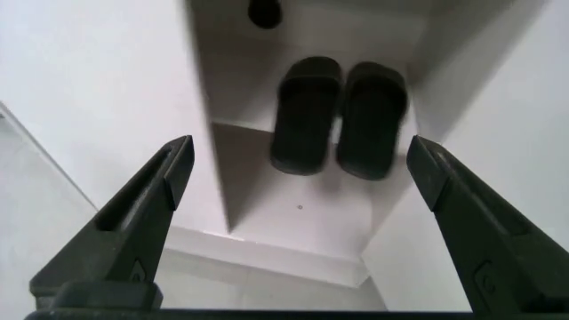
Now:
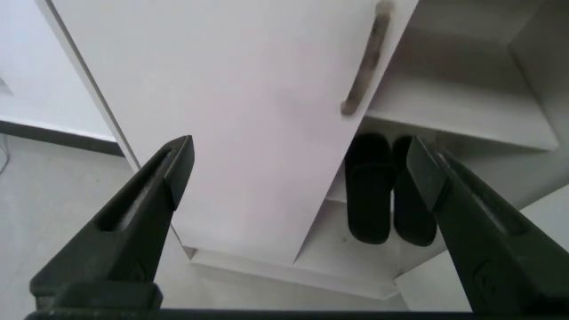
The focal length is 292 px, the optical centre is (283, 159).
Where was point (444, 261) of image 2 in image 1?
[418, 214]
